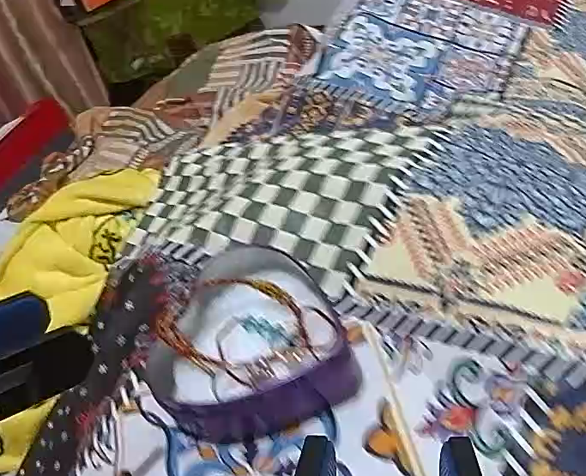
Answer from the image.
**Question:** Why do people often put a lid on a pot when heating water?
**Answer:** A lid traps heat and steam, so the water boils sooner.

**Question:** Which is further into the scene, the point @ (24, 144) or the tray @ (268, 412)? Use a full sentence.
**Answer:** In terms of distance to the camera, between the point @ (24, 144) and the tray @ (268, 412) the larger belongs to the point @ (24, 144).

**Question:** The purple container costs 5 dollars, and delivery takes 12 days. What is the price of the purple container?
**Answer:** The purple container costs 5 dollars.

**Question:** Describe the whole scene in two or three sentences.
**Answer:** A purple-sided open container holding bracelet-like loops rests on a colorful patchwork cloth. A bright yellow cloth lies to the left, and dark gripper parts show at the left and bottom edges. Folds of patterned fabric and a curtain-like striped cloth can be seen toward the back.

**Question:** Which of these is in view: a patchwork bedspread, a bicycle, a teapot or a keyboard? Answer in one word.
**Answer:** Bedspread

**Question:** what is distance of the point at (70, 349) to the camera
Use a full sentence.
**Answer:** Relative to the camera, the point at (70, 349) sits at a depth of 154 millimetres.

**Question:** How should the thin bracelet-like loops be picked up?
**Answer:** Grip one loop gently and lift it slowly so that it doesn't snag on the others.

